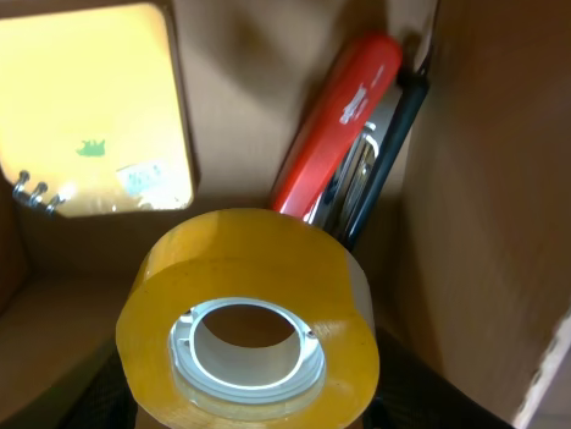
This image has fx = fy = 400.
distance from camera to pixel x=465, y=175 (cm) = 13.1
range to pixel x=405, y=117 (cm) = 15.0
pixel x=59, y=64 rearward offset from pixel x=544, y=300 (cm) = 4.5
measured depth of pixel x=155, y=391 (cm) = 8.1
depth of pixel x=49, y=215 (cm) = 18.0
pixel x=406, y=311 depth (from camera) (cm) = 17.3
